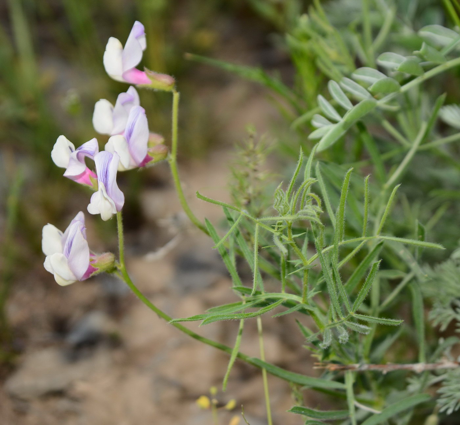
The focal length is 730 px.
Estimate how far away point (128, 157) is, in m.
0.209
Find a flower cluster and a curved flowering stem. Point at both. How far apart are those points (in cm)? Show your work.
Flower cluster: at (106, 161), depth ≈ 20.1 cm
Curved flowering stem: at (212, 342), depth ≈ 22.0 cm
Gap across the image ≈ 6.1 cm
Depth gap = 22.0 − 20.1 = 1.9 cm
Total distance = √(gap across the image² + depth gap²) = √(6.1² + 1.9²) = 6.4 cm
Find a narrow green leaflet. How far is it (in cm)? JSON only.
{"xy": [249, 75], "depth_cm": 27.1}
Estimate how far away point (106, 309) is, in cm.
36.2
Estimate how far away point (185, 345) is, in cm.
33.7
